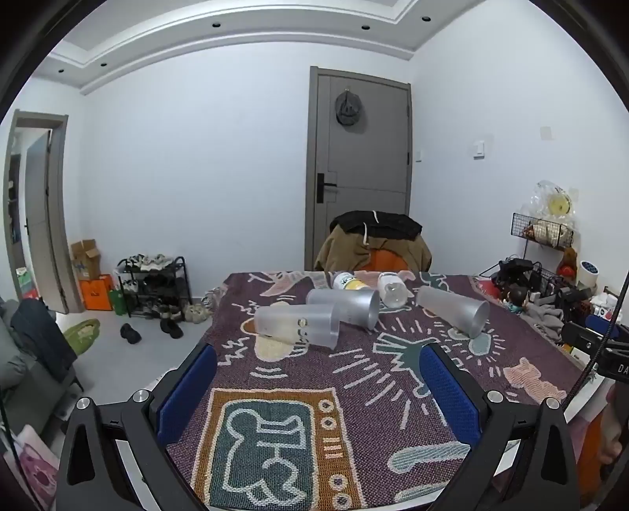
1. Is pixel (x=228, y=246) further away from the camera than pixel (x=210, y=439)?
Yes.
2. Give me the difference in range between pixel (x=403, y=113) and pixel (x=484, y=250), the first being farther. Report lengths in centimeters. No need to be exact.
56 cm.
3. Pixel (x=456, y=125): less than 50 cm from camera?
No.
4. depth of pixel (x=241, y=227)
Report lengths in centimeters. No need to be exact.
180 cm.
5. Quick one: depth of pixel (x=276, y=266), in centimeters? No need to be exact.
195 cm.
